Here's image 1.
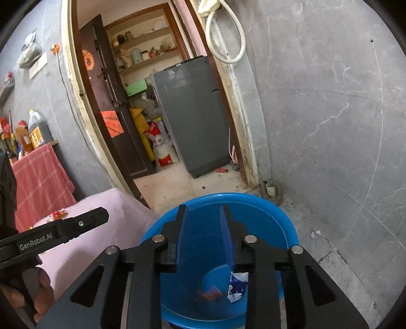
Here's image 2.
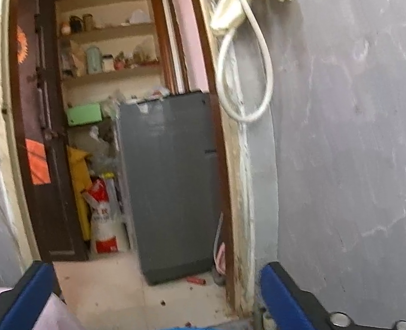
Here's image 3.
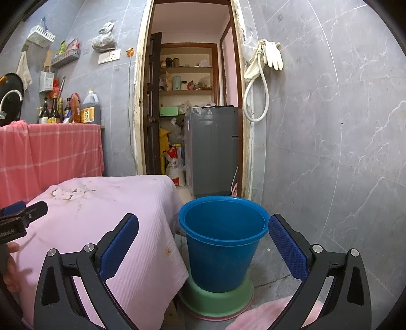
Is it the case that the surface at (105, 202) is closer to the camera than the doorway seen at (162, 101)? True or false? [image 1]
True
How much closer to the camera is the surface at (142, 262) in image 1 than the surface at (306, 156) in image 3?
54 centimetres
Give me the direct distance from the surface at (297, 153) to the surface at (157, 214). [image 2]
About 67 centimetres
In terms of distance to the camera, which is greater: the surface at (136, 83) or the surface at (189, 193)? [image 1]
The surface at (136, 83)
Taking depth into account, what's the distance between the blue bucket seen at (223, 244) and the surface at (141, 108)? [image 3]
About 90 centimetres
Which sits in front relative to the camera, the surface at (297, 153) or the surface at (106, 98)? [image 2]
The surface at (297, 153)
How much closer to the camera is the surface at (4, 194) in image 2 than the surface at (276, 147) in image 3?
23 centimetres
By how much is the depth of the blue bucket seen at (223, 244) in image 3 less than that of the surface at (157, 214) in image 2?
82 centimetres
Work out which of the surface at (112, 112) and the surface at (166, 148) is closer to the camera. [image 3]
The surface at (112, 112)
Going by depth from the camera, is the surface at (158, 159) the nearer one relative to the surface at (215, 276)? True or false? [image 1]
False
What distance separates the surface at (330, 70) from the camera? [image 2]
About 52 centimetres
